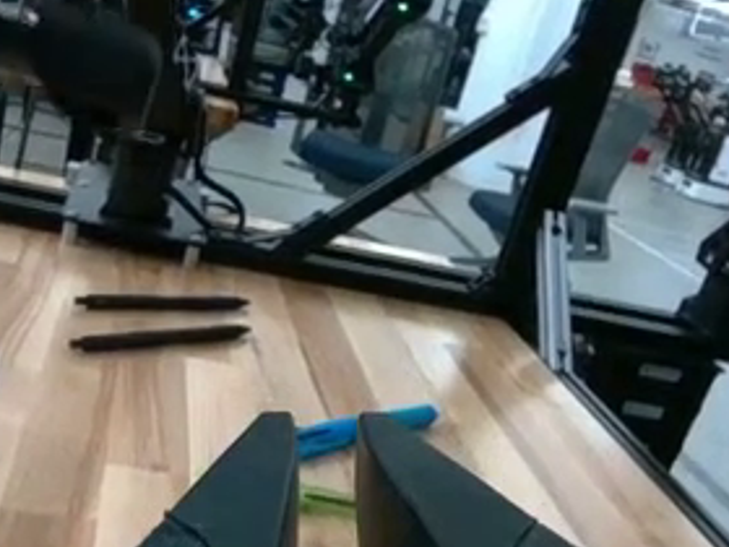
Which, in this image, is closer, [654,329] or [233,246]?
[233,246]

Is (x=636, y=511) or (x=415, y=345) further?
(x=415, y=345)

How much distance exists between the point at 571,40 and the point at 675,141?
4718 millimetres

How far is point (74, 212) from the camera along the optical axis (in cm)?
71.2

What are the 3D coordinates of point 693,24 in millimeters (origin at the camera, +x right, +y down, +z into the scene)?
(1813, -1383, 5027)

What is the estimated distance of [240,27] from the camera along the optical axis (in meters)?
2.032

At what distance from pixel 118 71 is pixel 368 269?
556 millimetres

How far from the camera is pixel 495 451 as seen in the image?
1.820 feet

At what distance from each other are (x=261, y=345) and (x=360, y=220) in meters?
0.201

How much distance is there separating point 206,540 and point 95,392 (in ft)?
1.434

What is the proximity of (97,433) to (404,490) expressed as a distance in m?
0.390

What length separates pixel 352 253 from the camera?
0.824 metres

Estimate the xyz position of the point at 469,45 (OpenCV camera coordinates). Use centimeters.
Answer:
(57.9, -129.5, 498.5)

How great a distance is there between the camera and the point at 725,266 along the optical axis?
35.18 inches

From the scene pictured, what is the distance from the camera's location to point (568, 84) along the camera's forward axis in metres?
0.766

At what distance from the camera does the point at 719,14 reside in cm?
499.2

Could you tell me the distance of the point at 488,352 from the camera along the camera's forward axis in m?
0.730

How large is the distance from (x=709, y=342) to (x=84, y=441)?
2.223ft

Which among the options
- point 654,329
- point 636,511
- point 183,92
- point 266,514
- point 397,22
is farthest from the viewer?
point 397,22

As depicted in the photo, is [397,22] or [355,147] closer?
[397,22]

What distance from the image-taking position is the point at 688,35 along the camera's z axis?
503.9 cm

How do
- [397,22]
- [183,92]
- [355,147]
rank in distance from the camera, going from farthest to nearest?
1. [355,147]
2. [397,22]
3. [183,92]

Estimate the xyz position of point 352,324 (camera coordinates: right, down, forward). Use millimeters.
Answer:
(-12, 43, 707)
